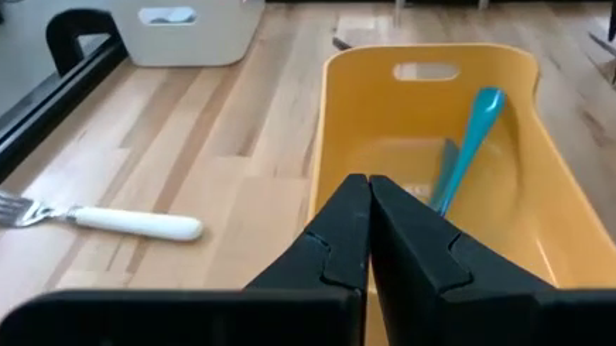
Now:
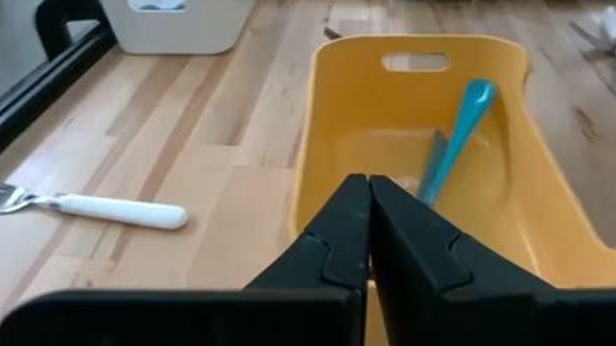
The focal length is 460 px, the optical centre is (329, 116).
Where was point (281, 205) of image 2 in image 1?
[295, 215]
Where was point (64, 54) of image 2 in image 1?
[76, 67]
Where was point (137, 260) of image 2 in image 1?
[152, 272]
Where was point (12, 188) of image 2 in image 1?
[28, 202]
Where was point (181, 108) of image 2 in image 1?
[192, 119]
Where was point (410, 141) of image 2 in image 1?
[421, 150]
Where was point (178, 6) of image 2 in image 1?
[188, 19]
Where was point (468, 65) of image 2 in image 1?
[477, 74]
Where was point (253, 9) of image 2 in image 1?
[261, 20]
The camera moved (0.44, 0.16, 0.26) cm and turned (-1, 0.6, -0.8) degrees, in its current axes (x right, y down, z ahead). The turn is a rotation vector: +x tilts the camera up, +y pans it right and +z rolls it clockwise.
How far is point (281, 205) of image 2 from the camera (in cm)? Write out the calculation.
Match in image 1: (295, 215)
Lens distortion: small
Without the rotation = (295, 215) rotated by (1, -0.6, 0.8) degrees = (289, 206)
Parallax in x = 289 - 281 = 8 px, too small to triangulate
Depth ~ 30.5 cm
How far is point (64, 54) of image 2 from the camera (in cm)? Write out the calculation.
Match in image 1: (76, 67)
Lens distortion: small
Without the rotation = (76, 67) rotated by (1, -0.6, 0.8) degrees = (70, 55)
Parallax in x = 70 - 64 = 6 px, too small to triangulate
Depth ~ 45.5 cm
